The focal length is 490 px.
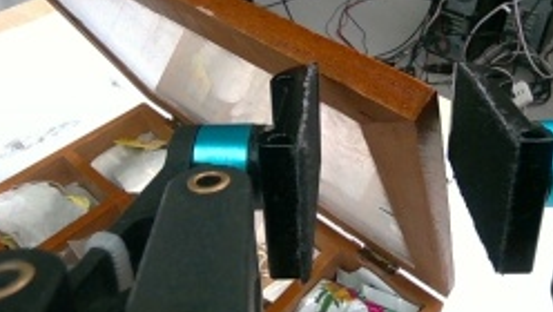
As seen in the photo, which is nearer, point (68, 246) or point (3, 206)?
point (68, 246)

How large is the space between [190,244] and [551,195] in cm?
6.2

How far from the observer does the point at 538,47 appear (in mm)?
1537

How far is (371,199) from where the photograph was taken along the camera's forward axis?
0.621 ft

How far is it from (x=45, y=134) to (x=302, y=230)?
406mm

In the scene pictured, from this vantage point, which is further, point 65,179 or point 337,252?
point 65,179

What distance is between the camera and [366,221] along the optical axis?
225 millimetres

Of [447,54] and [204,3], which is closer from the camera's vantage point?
[204,3]

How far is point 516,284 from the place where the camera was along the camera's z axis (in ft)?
1.00

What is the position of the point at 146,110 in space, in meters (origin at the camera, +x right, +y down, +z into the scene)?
(-0.094, -0.034, 0.374)

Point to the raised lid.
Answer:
[210,41]

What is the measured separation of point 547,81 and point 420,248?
5.131 feet

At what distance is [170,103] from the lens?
331 millimetres

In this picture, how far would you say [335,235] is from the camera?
0.28m

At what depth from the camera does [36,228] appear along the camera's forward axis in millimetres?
305

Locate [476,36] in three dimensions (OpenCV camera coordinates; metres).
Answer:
(0.659, -0.394, 1.509)

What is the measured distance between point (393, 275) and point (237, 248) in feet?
0.70

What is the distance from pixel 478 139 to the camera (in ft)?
0.31
